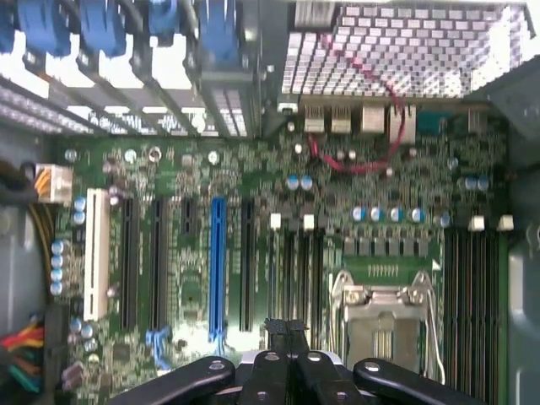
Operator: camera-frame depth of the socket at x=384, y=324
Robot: I'd say 9.2 inches.
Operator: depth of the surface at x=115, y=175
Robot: I'd say 9.2 inches.
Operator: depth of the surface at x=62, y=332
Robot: I'd say 8.7 inches.
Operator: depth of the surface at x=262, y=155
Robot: I'd say 9.4 inches.
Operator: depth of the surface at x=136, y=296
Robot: I'd say 9.1 inches.
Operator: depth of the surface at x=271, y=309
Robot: I'd say 9.2 inches.
